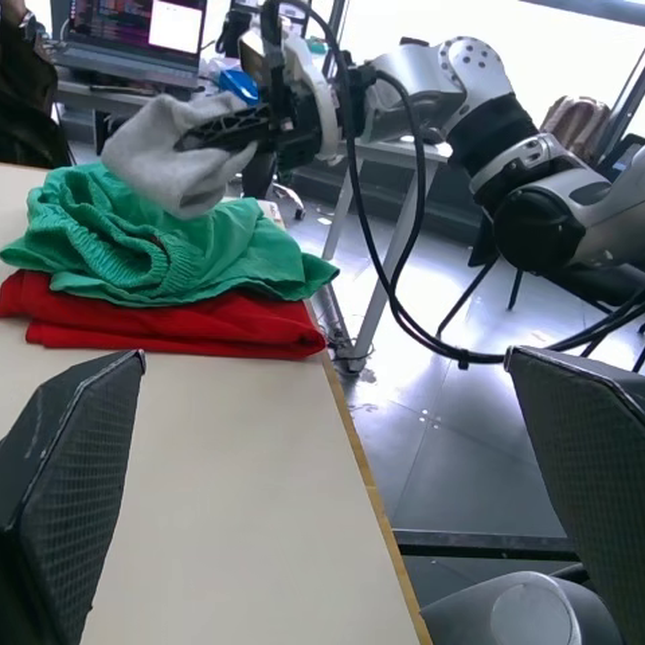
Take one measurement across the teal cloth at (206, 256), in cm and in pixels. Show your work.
Actual size ≈ 22.9 cm
Opposite edges: (28, 216), (324, 284)
Apparent size = √((324 − 28)² + (284 − 216)²) = 304 px
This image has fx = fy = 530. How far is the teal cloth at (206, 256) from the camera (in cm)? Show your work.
Depth = focal length × actual size ÷ apparent size = 530 × 22.9 ÷ 304 = 39.9 cm
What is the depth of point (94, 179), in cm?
43.7
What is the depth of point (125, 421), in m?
0.091
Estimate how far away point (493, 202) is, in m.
0.378
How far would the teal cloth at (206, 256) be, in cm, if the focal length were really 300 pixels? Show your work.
Depth = focal length × actual size ÷ apparent size = 300 × 22.9 ÷ 304 = 22.6 cm
